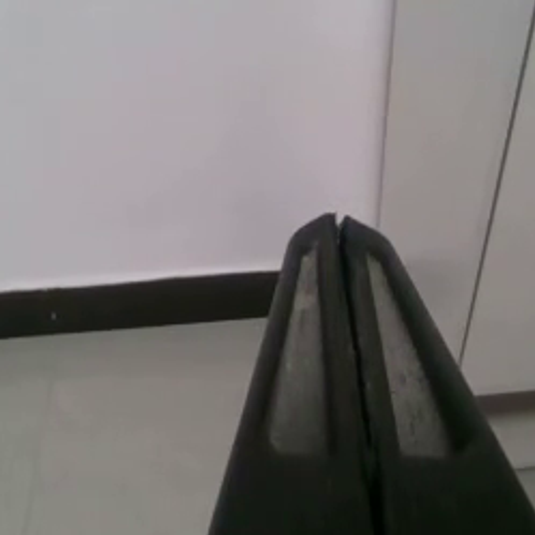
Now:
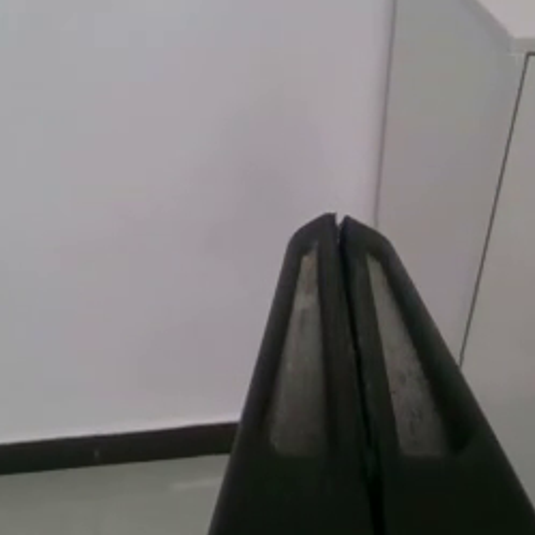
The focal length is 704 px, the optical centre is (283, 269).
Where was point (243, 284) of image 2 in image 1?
[228, 63]
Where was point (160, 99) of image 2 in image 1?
out of view
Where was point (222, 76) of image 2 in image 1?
out of view
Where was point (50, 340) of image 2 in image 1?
out of view
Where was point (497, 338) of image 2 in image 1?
out of view
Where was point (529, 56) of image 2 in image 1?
out of view
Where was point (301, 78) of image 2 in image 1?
out of view
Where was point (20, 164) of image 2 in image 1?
out of view
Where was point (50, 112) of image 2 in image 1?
out of view
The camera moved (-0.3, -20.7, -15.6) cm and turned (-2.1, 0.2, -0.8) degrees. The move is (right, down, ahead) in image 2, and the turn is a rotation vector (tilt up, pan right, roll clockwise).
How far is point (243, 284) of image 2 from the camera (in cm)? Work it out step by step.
Match in image 1: (228, 63)
Lens distortion: small
Without the rotation = (228, 63) rotated by (2.1, -0.2, 0.8) degrees = (228, 34)
Parallax in y = 34 - 284 = -250 px
Pixels from centre = 34 - 269 = -235 px
Depth = (focal length · move down - pixels from centre · move ahead) / parallax = (704 · (-20.7) - (-235) · (-15.6)) / (-250) = (-14572.8 - 3666) / (-250) = -18238.8 / (-250) = 73.0 cm
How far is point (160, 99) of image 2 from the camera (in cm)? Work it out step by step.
Match in image 1: out of view, so can't triangulate
Depth ≈ 59.1 cm
